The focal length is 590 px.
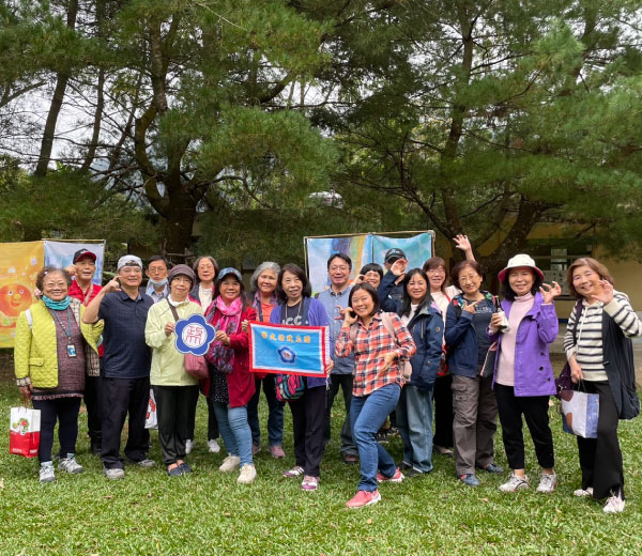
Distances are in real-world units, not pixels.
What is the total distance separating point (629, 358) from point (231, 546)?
8.57 ft

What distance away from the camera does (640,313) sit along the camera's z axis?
1595 cm

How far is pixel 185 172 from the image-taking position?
9484mm

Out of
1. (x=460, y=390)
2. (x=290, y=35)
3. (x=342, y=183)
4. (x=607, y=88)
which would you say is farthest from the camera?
(x=342, y=183)

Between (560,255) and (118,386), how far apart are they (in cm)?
1524

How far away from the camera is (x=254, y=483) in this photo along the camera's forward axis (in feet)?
13.7

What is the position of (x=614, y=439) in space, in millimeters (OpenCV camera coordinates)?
(1783, 984, 3574)

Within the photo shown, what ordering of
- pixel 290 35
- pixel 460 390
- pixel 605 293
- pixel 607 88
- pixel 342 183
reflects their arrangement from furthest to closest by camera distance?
pixel 342 183, pixel 607 88, pixel 290 35, pixel 460 390, pixel 605 293

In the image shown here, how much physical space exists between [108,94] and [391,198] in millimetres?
4711

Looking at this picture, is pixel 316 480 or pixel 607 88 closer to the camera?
pixel 316 480

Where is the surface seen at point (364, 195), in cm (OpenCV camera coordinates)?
(70, -134, 954)

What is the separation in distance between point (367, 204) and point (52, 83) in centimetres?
492

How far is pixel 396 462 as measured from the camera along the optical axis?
4.77m

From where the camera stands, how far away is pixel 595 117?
690cm

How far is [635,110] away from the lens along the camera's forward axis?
6.80 metres

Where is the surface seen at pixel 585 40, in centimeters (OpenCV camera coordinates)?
(415, -373, 922)

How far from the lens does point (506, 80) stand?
7.21 m

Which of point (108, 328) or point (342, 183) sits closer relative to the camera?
point (108, 328)

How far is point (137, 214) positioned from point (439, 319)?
5.98 metres

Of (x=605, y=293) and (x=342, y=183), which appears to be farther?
(x=342, y=183)

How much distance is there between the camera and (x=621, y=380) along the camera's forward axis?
11.9 ft

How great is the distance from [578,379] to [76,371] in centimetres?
352

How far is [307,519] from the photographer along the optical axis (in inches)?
138
